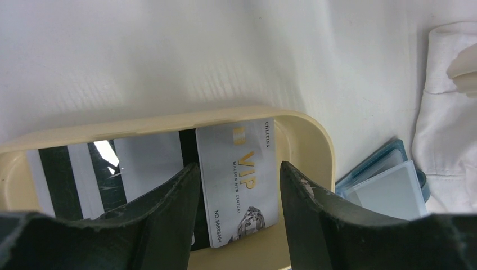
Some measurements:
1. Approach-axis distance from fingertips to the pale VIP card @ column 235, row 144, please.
About 1.6 cm
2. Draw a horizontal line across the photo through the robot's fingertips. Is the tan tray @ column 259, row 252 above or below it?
Below
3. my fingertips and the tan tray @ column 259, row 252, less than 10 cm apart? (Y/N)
Y
